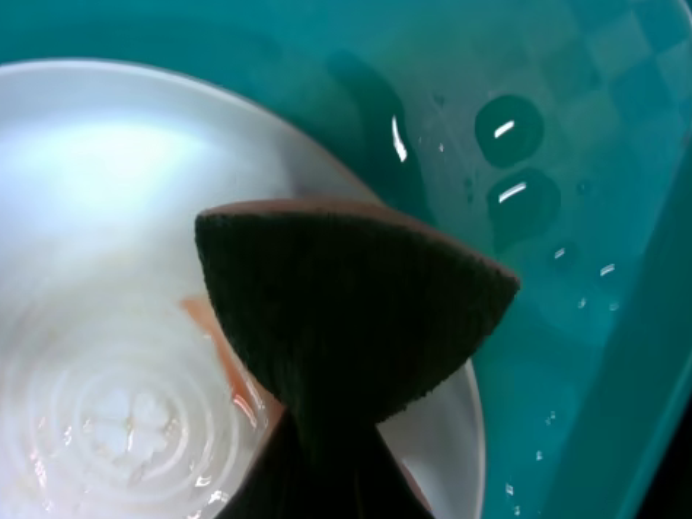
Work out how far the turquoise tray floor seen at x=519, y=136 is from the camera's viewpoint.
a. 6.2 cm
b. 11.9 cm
b
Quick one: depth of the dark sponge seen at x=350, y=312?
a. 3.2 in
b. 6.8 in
a
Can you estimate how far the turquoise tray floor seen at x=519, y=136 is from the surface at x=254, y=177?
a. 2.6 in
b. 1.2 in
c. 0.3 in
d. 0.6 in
a
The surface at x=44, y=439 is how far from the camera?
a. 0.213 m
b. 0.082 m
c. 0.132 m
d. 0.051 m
c
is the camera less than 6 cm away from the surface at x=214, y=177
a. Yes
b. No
b
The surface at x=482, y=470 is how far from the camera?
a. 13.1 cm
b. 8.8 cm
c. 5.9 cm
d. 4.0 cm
a
